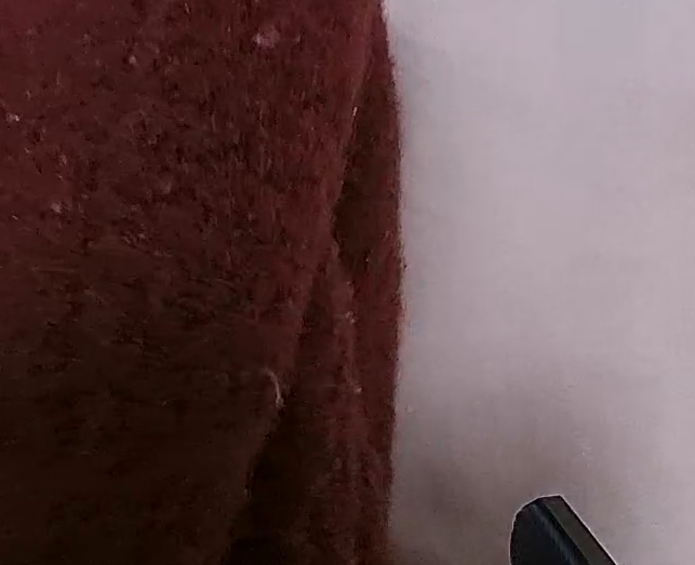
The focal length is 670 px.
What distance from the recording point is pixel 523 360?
0.442 ft

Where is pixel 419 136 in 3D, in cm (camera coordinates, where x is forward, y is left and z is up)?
(15.1, -1.7, 3.3)

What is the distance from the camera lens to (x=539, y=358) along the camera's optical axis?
134 millimetres

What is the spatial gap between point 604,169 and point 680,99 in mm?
29

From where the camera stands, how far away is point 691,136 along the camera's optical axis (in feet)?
0.461

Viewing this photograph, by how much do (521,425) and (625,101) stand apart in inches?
3.10

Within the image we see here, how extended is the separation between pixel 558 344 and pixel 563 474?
0.027 meters

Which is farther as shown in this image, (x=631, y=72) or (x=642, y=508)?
(x=631, y=72)

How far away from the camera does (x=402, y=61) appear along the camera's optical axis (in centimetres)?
15.7

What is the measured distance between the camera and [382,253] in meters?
0.136

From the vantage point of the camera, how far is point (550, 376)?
0.133 m

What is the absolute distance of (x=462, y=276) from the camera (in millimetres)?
142

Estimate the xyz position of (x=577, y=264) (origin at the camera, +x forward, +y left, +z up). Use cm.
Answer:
(13.8, -5.0, 0.4)

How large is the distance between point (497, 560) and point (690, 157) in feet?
0.323

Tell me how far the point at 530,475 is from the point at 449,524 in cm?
1.9

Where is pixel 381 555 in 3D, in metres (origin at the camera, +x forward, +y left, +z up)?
(0.122, -0.008, -0.052)

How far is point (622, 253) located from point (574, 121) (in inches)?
1.28

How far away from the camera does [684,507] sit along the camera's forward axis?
121 mm

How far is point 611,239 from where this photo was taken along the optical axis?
0.138 meters
